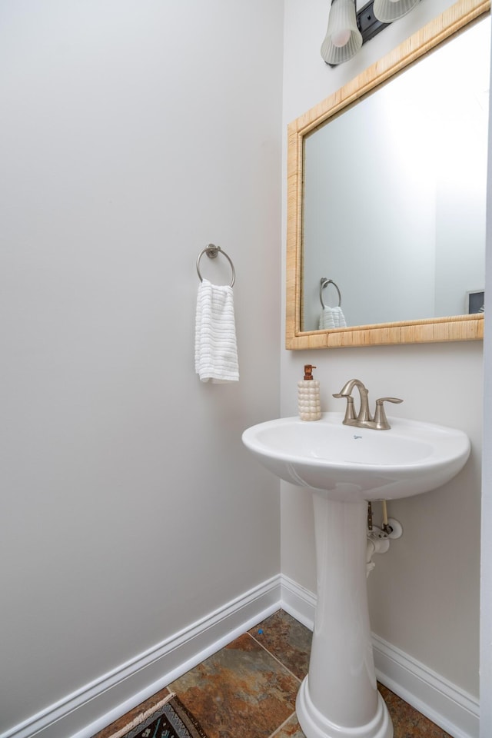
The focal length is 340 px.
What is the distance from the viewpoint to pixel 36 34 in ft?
2.65

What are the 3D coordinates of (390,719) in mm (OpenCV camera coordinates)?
(391, 948, 910)

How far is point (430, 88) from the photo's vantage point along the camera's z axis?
0.94 metres

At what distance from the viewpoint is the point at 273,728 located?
0.91 metres

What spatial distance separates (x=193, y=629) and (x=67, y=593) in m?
0.47

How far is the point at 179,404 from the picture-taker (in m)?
1.08

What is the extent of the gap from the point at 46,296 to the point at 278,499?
43.7 inches

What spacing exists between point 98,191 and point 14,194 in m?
0.20

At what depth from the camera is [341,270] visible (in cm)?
118

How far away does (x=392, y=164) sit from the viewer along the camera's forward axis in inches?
41.3

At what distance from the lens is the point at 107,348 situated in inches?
36.7

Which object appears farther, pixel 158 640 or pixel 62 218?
pixel 158 640

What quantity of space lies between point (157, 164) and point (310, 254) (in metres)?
0.59

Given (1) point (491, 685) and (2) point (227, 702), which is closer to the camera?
(1) point (491, 685)

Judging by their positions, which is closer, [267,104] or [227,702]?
[227,702]

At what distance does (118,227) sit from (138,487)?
0.75m

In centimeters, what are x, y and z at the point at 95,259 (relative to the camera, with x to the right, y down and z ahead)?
(-41, -30, 91)

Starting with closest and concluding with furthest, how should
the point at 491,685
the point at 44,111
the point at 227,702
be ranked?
the point at 491,685 < the point at 44,111 < the point at 227,702

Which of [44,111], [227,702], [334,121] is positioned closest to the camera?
[44,111]

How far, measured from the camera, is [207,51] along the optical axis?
1125 millimetres

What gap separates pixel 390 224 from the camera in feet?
3.46

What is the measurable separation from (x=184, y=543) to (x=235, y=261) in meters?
0.98

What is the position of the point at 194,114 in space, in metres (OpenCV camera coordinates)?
(-0.17, -0.83, 1.10)
